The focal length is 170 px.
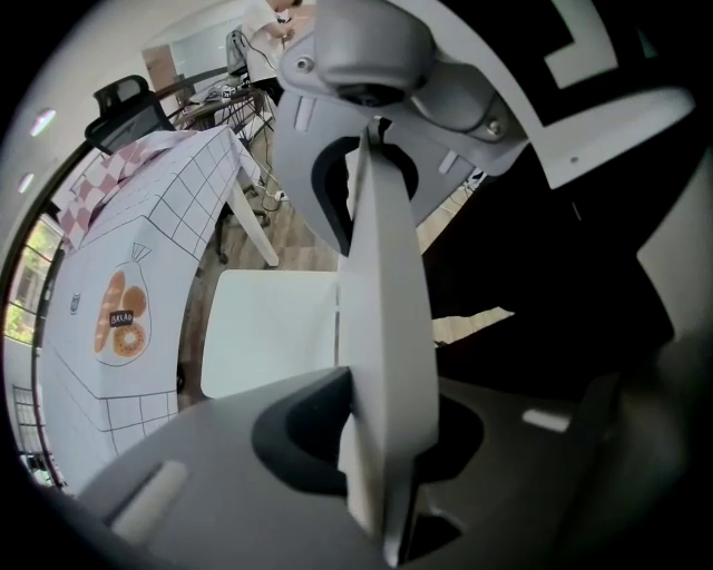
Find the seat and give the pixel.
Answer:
(267, 328)

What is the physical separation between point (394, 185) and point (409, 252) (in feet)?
0.150

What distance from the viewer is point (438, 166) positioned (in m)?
0.067

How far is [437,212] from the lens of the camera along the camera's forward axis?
4.144 ft

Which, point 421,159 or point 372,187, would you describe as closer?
point 421,159

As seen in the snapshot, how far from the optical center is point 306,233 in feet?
3.470

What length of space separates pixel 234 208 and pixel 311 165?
664mm

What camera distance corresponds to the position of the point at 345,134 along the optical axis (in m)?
0.056

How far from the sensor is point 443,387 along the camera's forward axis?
6.9 centimetres

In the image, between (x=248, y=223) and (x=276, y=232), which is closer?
(x=248, y=223)

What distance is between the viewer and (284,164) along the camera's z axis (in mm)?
68

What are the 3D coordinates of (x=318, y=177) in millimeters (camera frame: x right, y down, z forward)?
(-22, -55, 76)

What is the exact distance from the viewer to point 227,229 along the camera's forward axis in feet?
3.268

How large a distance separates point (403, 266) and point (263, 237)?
83.4cm

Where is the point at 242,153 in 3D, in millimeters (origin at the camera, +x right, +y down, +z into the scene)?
(-378, -421, 386)

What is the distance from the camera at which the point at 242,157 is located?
39.9 centimetres

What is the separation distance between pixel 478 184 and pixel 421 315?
2088 millimetres

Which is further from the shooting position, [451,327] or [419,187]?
[451,327]
